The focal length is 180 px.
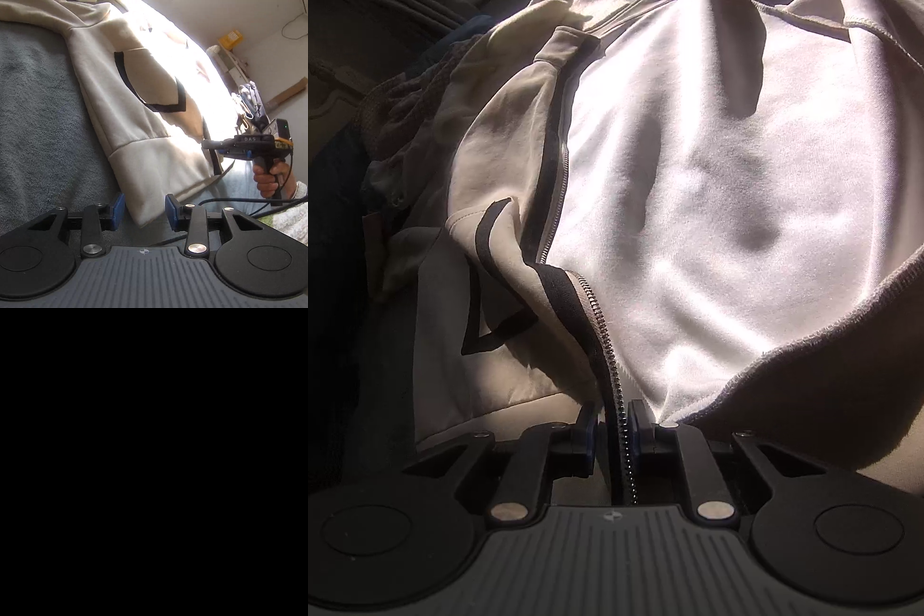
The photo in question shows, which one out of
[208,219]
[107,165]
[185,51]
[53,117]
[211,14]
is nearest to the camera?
[208,219]

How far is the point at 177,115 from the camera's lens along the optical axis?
0.332 m

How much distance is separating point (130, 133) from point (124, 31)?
213 millimetres

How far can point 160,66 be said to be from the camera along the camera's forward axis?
298 millimetres

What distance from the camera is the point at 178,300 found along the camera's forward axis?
39 mm

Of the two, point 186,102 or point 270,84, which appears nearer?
point 186,102

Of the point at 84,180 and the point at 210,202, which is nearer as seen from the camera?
the point at 84,180

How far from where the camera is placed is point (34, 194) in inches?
5.60

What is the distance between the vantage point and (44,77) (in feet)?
0.598

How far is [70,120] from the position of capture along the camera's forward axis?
0.192m

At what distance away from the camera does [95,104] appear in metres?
0.208

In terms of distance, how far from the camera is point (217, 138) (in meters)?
0.463

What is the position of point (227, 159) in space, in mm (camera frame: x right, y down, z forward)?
(204, 16, 468)

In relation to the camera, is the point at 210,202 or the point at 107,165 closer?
the point at 107,165

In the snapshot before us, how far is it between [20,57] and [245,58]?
2.421 m

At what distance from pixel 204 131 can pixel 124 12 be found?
1.563 ft

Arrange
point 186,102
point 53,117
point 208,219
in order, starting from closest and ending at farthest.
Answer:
point 208,219
point 53,117
point 186,102

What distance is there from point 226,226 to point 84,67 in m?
0.247

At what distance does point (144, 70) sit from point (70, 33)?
0.485 feet

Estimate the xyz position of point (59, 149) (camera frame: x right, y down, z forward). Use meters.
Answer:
(-0.101, -0.005, 0.173)

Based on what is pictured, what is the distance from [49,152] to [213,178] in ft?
1.050

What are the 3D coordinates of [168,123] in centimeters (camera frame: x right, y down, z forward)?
(2.5, -5.3, 30.7)

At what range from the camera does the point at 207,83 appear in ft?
1.953
